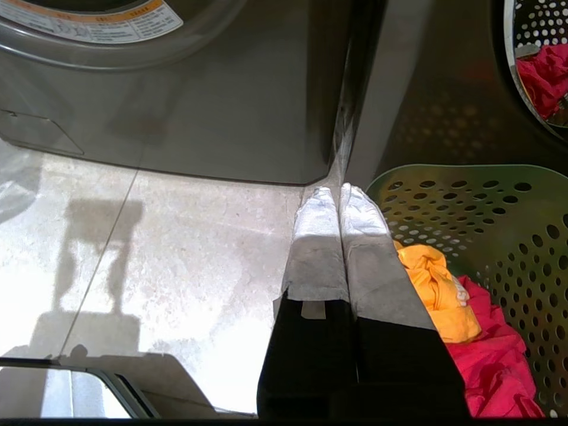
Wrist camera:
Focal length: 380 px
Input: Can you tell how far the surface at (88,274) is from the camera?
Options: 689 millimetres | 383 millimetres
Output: 689 millimetres
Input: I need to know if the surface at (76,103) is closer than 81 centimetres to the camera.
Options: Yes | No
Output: Yes
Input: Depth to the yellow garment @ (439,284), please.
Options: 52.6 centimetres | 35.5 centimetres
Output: 52.6 centimetres
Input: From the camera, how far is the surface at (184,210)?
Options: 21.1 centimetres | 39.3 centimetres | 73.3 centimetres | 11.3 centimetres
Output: 73.3 centimetres
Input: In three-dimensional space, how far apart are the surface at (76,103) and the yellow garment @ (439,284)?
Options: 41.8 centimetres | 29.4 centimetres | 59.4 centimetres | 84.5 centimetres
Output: 59.4 centimetres
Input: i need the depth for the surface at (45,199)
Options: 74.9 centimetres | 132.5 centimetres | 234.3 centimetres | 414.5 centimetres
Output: 74.9 centimetres
